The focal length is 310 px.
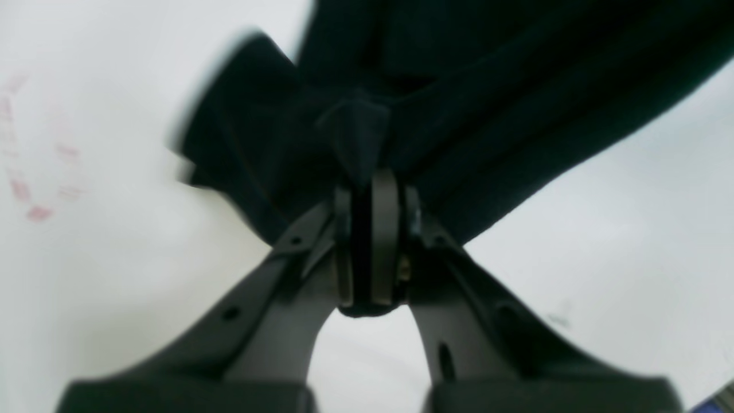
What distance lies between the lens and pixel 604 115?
17.2 centimetres

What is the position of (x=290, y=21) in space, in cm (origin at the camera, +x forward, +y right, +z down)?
(21.7, -5.8, -13.2)

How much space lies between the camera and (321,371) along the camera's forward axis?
0.23m

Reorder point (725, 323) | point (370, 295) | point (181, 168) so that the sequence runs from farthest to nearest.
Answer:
point (181, 168)
point (725, 323)
point (370, 295)

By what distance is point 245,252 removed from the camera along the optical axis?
0.24m

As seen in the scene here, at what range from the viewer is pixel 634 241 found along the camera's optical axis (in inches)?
6.97

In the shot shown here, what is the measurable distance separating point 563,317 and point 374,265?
15.4 centimetres

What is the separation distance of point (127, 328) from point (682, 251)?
0.41 m

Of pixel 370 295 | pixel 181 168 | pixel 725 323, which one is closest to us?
pixel 370 295

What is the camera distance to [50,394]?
1.000ft

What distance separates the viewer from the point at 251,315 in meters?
0.06

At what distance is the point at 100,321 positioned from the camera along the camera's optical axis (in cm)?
28.1

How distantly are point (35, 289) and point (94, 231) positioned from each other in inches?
4.15

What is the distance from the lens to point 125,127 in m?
0.26

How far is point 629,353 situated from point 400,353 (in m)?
0.14

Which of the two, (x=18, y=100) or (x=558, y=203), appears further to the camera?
(x=18, y=100)

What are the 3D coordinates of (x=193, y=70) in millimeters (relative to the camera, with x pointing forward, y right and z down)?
(241, -140, -108)

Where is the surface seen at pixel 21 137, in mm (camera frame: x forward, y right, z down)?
(297, -344, -70)

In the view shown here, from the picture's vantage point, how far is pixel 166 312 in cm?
26.1

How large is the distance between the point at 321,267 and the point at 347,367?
173mm

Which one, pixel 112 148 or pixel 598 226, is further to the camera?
pixel 112 148

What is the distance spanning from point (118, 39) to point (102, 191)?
0.13 metres

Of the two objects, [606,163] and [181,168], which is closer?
[606,163]
